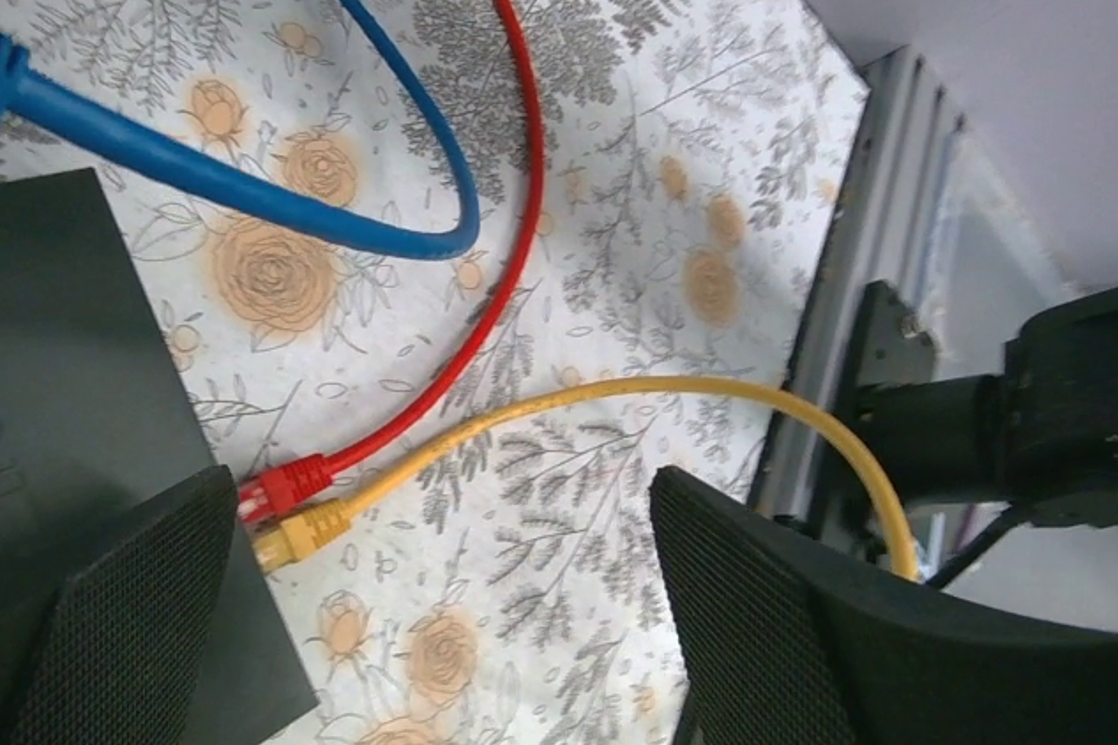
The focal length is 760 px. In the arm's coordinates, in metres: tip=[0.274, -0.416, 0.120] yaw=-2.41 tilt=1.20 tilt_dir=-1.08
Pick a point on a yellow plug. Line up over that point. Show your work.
Yellow plug: pixel (304, 534)
Where the gripper would land: (286, 507)
Error right in the image ≈ 0.006 m
Error up in the image ≈ -0.007 m
Image right, in the arm's axes = (cos(yaw), sin(yaw)) = (cos(-2.41), sin(-2.41)) = (-0.744, -0.668)
Image up, in the arm's axes = (-sin(yaw), cos(yaw)) = (0.668, -0.744)
Move = error right × image right + error up × image up = 0.006 × (-0.744, -0.668) + (-0.007) × (0.668, -0.744) = (-0.009, 0.001) m
Target = tip + move = (0.274, -0.416) + (-0.009, 0.001) = (0.265, -0.415) m
Length of the move = √((-0.009)² + 0.001²) = 0.009 m
Already lined up (within 0.02 m)? 0.009 < 0.02, so yes
